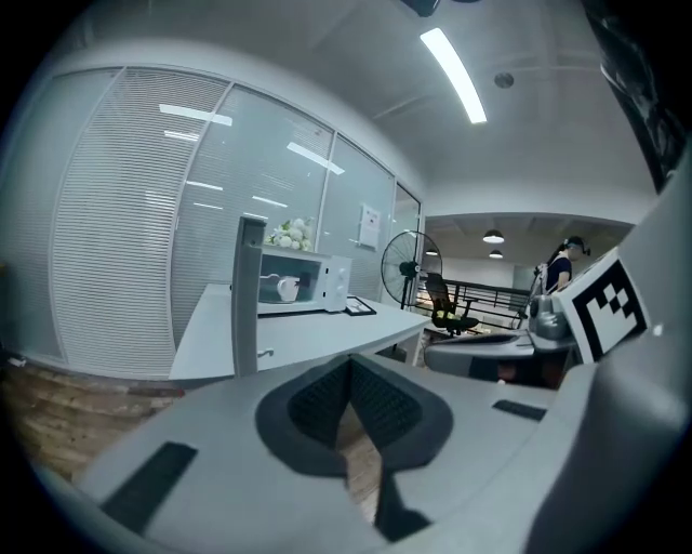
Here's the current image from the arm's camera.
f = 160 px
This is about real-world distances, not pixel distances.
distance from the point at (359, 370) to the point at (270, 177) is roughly five feet
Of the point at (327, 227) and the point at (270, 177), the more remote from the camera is the point at (327, 227).
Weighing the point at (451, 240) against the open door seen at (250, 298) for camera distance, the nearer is the open door seen at (250, 298).
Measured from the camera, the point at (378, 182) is six feet away.
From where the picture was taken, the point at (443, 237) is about thirteen feet away.
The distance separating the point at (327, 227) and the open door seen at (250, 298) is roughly five feet.
